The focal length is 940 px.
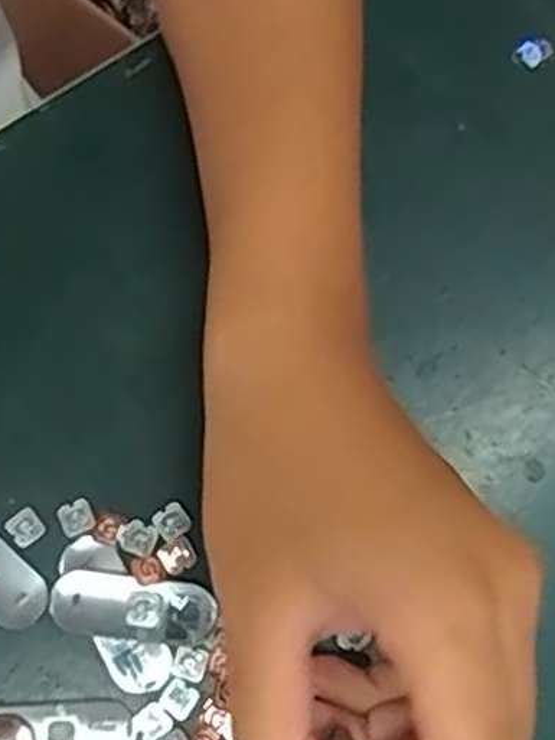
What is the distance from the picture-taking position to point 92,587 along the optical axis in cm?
28.2

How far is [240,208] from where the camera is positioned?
240 millimetres

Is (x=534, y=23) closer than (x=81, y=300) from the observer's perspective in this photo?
No

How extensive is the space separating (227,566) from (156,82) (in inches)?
7.09

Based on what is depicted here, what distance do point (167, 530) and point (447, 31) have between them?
7.81 inches

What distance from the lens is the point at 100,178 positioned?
12.57 inches

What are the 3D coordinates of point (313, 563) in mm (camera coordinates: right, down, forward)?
(7, 42, 206)

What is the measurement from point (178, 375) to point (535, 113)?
0.499 feet

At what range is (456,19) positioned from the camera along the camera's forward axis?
33.8cm

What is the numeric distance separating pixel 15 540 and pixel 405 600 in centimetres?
13.8

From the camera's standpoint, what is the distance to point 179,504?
0.950ft

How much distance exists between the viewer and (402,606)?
196 mm

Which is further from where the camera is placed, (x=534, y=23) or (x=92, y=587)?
(x=534, y=23)

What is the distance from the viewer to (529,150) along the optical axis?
32.7 cm

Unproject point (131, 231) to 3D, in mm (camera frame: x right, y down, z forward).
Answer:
(-50, -47, 314)

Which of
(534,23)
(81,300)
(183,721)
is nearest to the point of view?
(183,721)

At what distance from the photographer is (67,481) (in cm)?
28.9

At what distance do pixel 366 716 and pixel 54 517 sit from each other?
0.110m

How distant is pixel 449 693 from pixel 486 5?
0.807ft

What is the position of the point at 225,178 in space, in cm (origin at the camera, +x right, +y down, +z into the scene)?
(-1.4, -5.0, 24.7)

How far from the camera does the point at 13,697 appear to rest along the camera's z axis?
0.903 ft

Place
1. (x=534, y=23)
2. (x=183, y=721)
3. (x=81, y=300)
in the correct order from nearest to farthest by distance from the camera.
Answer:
(x=183, y=721), (x=81, y=300), (x=534, y=23)
